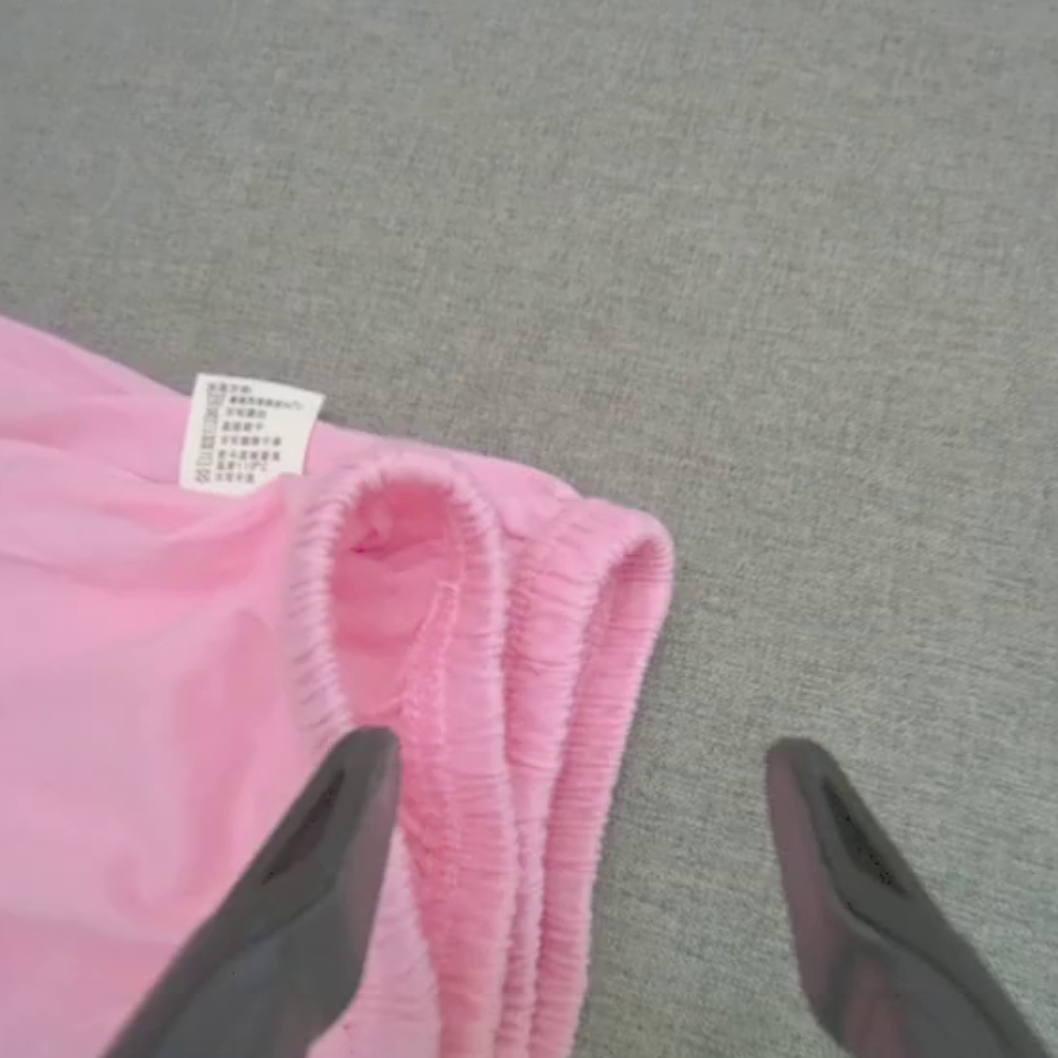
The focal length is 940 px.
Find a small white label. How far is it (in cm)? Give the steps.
Location: (248, 423)
Opposite edges: (240, 495), (260, 381)
Size in pixels = √((260 - 240)² + (495 - 381)²) = 116 px
Actual size ≈ 2.3 cm
Distance = focal length · actual size / size in pixels = 940 · 2.3 / 116 = 18.6 cm
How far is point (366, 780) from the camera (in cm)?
9.4
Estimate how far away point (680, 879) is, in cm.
16.3
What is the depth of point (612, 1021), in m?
0.161
